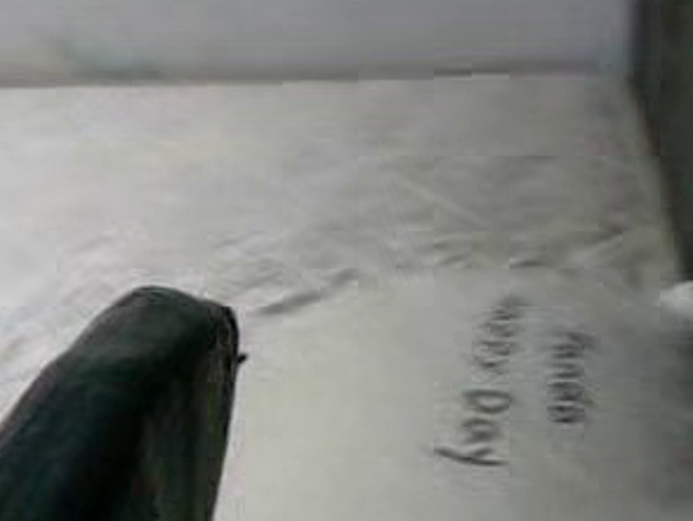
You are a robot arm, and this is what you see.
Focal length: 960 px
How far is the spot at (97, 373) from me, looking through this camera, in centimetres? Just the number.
7.9
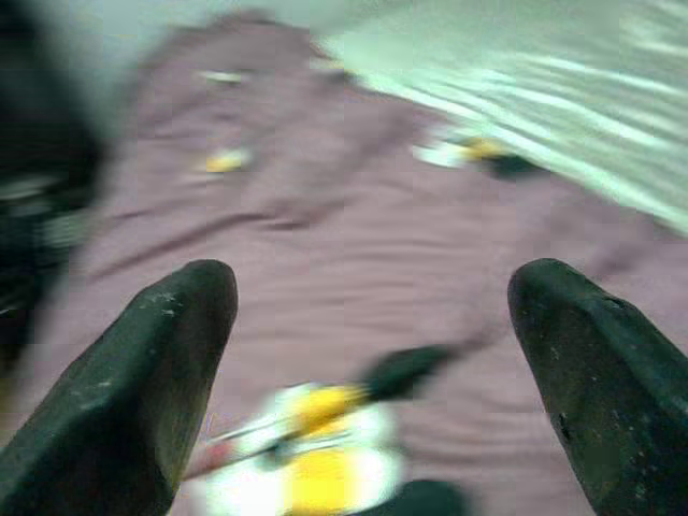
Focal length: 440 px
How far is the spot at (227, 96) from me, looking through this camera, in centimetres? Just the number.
80.9
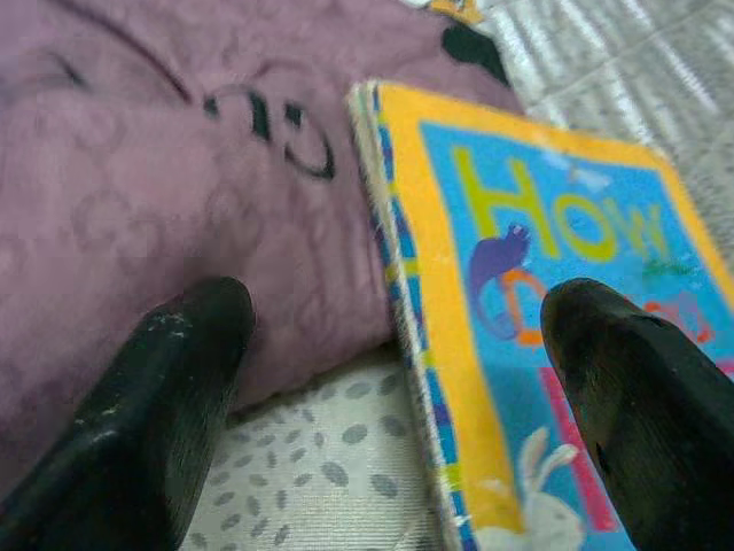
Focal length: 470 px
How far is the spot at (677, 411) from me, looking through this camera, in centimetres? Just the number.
6.1
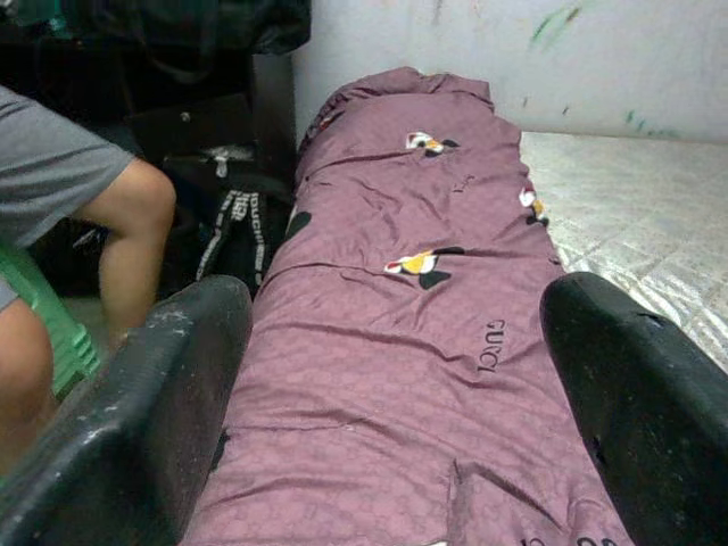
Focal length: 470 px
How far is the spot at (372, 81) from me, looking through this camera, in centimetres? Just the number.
126.0
